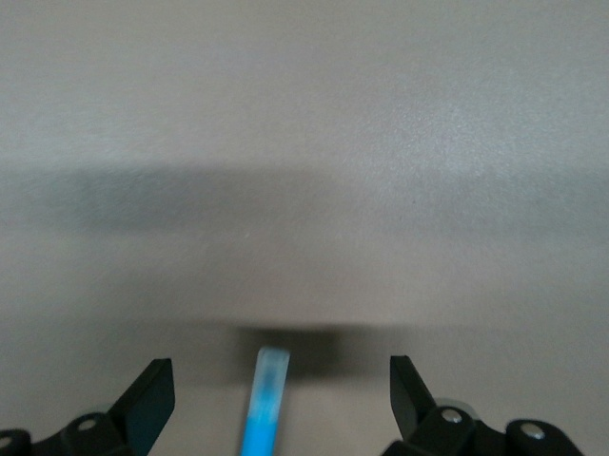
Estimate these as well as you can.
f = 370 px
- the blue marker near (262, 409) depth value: 7 in
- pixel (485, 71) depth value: 6 in
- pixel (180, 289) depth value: 7 in
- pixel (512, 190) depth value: 7 in
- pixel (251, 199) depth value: 7 in
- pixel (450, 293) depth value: 7 in
